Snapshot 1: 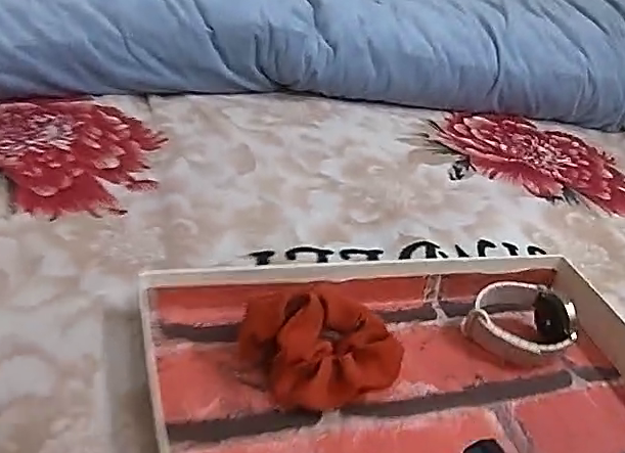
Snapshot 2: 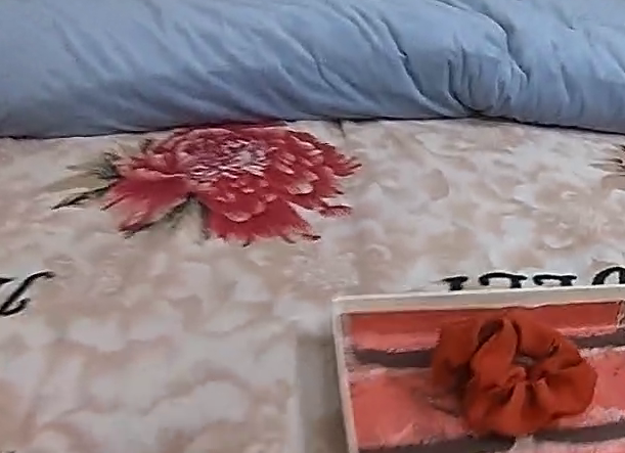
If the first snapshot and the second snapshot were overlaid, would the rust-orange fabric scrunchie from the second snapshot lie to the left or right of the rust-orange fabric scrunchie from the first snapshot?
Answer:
Right
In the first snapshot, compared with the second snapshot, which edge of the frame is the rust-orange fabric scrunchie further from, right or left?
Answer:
Right
